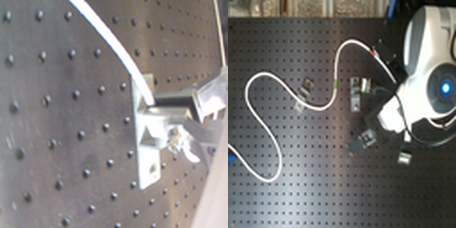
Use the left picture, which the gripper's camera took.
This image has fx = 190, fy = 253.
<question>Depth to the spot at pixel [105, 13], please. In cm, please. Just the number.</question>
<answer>16.7</answer>
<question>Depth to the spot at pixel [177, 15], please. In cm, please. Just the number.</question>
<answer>24.1</answer>
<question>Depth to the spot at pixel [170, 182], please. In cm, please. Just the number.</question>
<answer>22.2</answer>
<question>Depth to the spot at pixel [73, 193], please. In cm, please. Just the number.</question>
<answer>14.5</answer>
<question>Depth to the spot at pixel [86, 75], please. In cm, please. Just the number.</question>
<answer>15.4</answer>
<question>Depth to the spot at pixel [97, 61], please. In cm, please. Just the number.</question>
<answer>16.1</answer>
